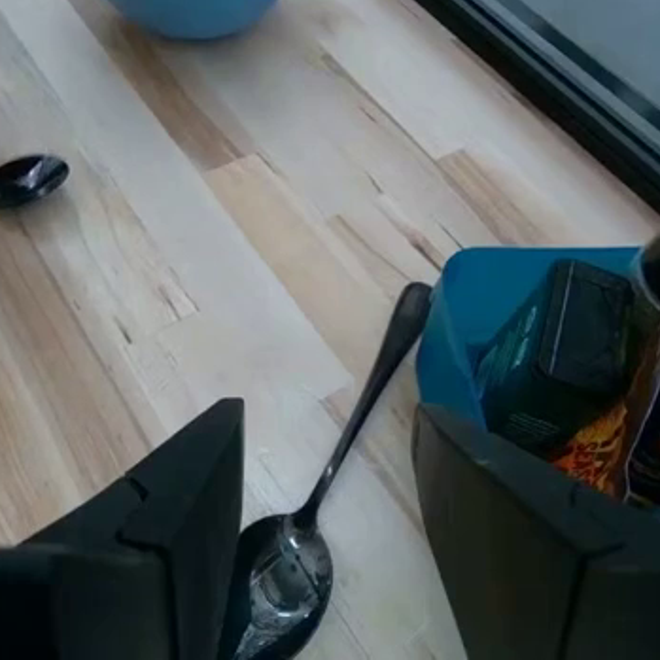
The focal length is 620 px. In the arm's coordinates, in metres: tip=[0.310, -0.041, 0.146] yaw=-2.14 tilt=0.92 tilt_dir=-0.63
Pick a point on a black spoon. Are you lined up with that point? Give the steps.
Black spoon: at (280, 590)
Spot straight below the gripper: (274, 573)
Error right in the image ≈ 0.002 m
Error up in the image ≈ -0.006 m
Image right, in the arm's axes = (cos(yaw), sin(yaw)) = (cos(-2.14), sin(-2.14)) = (-0.539, -0.842)
Image up, in the arm's axes = (-sin(yaw), cos(yaw)) = (0.842, -0.539)
Move = error right × image right + error up × image up = 0.002 × (-0.539, -0.842) + (-0.006) × (0.842, -0.539) = (-0.006, 0.002) m
Goal = tip + move = (0.310, -0.041) + (-0.006, 0.002) = (0.304, -0.039) m
Length of the move = √((-0.006)² + 0.002²) = 0.006 m
Lined up (within 0.02 m)? 0.006 < 0.02, so yes
